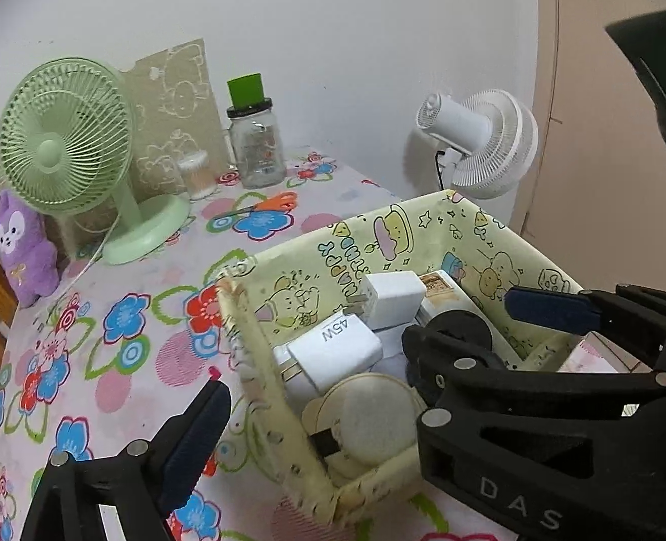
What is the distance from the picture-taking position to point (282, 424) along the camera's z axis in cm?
12.0

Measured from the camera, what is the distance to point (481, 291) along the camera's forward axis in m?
0.230

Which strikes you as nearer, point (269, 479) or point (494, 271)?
point (269, 479)

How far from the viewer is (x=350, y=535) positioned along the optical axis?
0.142 m

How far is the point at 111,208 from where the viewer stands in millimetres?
481

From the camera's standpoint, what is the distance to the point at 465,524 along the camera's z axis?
136 mm

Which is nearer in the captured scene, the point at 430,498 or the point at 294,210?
the point at 430,498

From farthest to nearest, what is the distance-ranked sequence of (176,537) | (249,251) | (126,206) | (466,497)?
(126,206)
(249,251)
(176,537)
(466,497)

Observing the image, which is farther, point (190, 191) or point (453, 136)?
point (453, 136)

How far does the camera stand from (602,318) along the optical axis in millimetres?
95

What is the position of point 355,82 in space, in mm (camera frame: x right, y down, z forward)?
(45, -419, 597)

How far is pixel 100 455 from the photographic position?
0.606 feet

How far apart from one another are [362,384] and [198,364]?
155 mm

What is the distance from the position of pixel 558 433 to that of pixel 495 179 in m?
0.665

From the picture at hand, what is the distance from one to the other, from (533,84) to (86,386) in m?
1.394

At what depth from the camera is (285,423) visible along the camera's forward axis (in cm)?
12.4

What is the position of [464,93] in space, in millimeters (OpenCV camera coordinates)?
(369, -524, 736)

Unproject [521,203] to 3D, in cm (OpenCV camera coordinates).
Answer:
(77.7, -29.8, 110.4)

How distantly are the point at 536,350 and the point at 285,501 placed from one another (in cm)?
18.2

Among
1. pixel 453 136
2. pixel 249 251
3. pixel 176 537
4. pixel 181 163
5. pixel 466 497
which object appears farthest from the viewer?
pixel 453 136

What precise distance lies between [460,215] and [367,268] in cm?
8.6

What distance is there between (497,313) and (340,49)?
604 mm

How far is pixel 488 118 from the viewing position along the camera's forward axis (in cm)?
59.2
